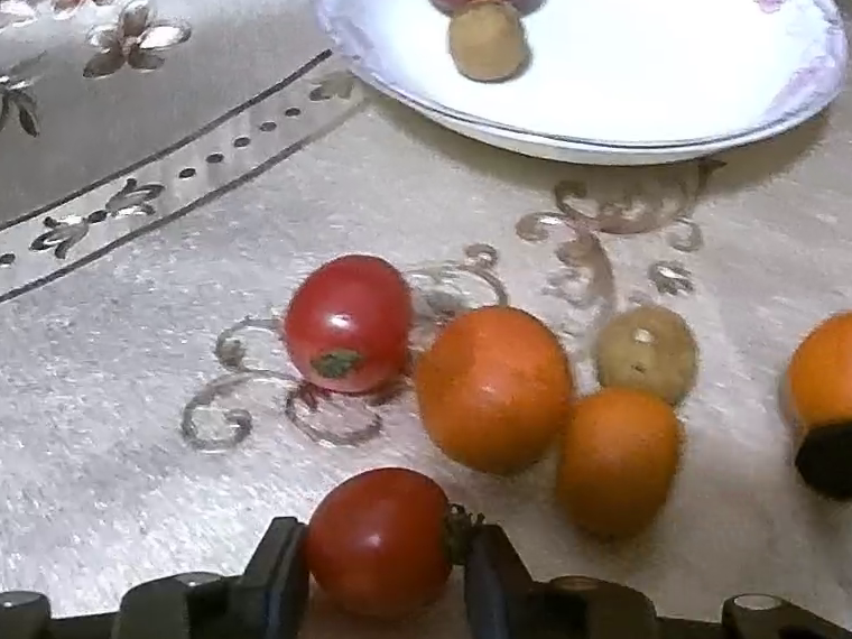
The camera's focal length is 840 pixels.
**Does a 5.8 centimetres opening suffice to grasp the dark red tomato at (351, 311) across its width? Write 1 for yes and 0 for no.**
1

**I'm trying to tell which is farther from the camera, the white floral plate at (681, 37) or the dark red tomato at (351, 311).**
the white floral plate

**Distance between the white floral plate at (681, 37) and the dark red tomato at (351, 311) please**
roughly 0.181 metres

